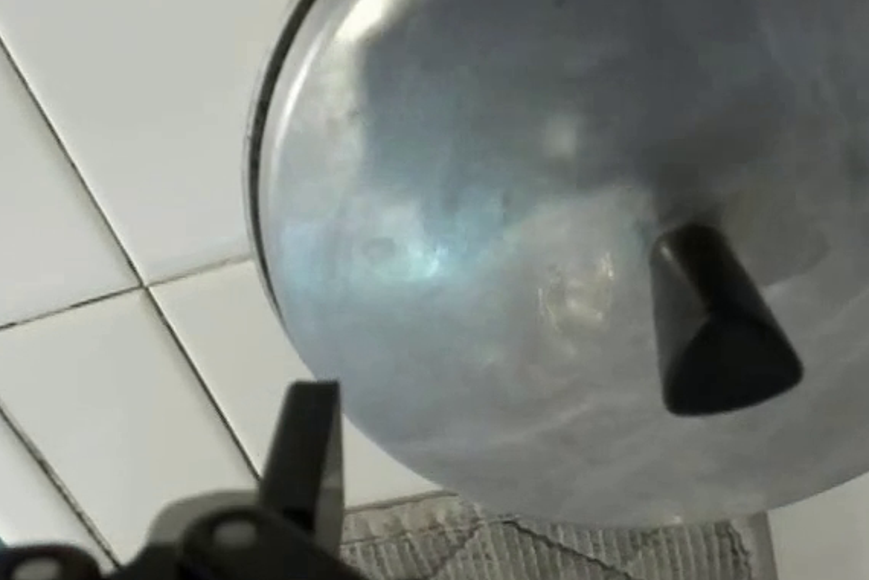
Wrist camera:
**Question:** How wide must the gripper open to fit around the black handle at column 731, row 367? Answer in a sentence.
**Answer:** That'd be about 0.7 inches.

**Question:** Checking: how far is the black handle at column 731, row 367 from my camera right now? Answer in a sentence.
**Answer:** The depth is 6.8 inches.

**Question:** Any idea how far the lid at column 691, row 118 is from the black handle at column 731, row 367? Answer in a sentence.
**Answer:** It comes to 1.7 inches.

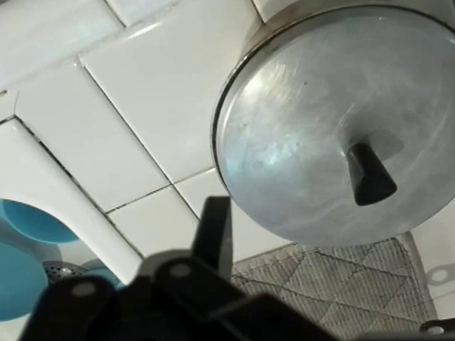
**Question:** Checking: how far is the black handle at column 374, row 186 from my camera right now? Answer in a sentence.
**Answer:** The depth is 10.6 inches.

**Question:** Any idea how far the black handle at column 374, row 186 is from the lid at column 351, row 126? Answer in a sentence.
**Answer:** It comes to 1.5 inches.

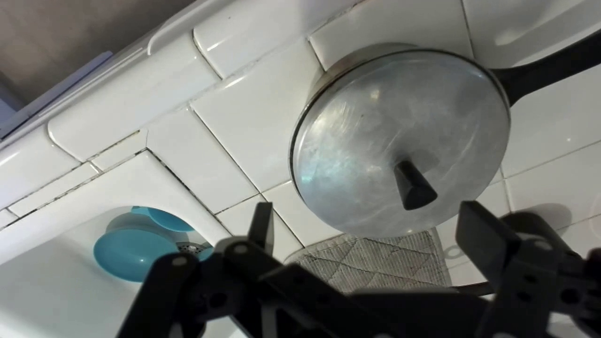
**Question:** Checking: how far is the lid at column 401, row 134 from my camera right now? Answer in a sentence.
**Answer:** The depth is 9.0 inches.

**Question:** Any idea how far the lid at column 401, row 134 is from the black handle at column 418, row 194? Answer in a sentence.
**Answer:** It comes to 1.6 inches.

